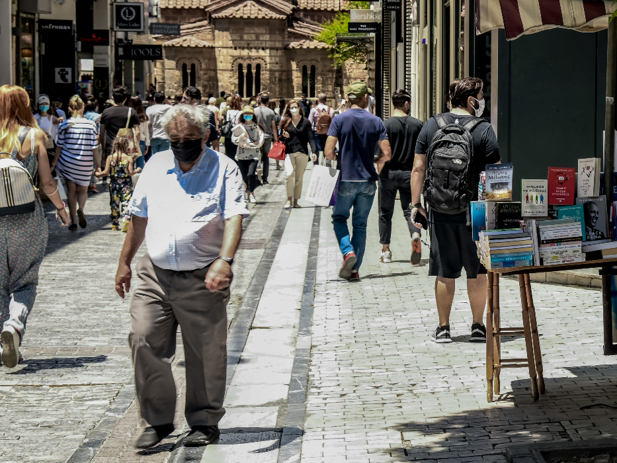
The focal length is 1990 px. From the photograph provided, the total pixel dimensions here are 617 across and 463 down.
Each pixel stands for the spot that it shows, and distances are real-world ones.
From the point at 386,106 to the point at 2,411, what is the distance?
167 ft

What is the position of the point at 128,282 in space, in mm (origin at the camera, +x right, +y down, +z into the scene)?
(-949, 267, 10493)

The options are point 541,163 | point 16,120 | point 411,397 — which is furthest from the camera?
point 541,163

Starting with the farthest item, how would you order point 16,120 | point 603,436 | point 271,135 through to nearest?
point 271,135
point 16,120
point 603,436

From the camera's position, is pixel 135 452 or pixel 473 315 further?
pixel 473 315

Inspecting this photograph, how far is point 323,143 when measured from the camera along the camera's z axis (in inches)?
1803

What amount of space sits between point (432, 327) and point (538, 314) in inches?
39.7

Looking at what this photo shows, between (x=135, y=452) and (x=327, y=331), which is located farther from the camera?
(x=327, y=331)

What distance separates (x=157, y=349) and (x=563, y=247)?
223 cm

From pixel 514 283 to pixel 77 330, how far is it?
4.66m

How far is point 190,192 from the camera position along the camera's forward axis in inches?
393

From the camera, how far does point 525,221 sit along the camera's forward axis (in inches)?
420

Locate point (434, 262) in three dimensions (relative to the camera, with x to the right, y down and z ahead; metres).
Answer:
(0.90, 0.22, 14.20)

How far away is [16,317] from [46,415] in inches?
73.4

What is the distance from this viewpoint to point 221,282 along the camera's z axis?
971 centimetres

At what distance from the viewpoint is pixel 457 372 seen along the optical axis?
1253cm

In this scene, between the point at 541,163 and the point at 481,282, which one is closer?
the point at 481,282

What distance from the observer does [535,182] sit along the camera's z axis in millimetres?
10533

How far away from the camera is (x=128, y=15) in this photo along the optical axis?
258 ft

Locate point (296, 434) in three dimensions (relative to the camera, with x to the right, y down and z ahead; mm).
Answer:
(-62, 1051, 10289)

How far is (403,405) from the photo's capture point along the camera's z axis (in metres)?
11.2

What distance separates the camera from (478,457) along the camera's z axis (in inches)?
363

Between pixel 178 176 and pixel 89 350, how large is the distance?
4641 millimetres
